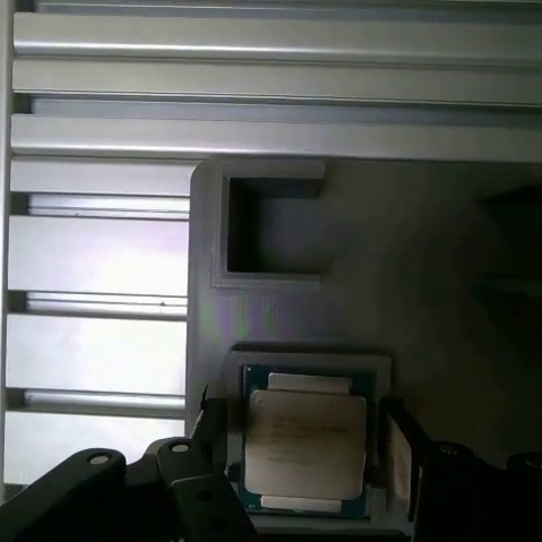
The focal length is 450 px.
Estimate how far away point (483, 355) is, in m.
0.168
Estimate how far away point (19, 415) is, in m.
0.180
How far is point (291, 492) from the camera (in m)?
0.162
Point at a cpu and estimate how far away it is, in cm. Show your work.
Pixel: (304, 447)
Edge pixels: (307, 514), (311, 367)
Size in the image = sqrt((311 - 307)**2 + (514 - 367)**2) = 147 px
Real size ~ 5.4 cm
Distance from the camera = focal length * real size / size in the image = 450 * 5.4 / 147 = 16.5 cm
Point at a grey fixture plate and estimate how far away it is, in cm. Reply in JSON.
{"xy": [439, 283], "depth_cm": 16.8}
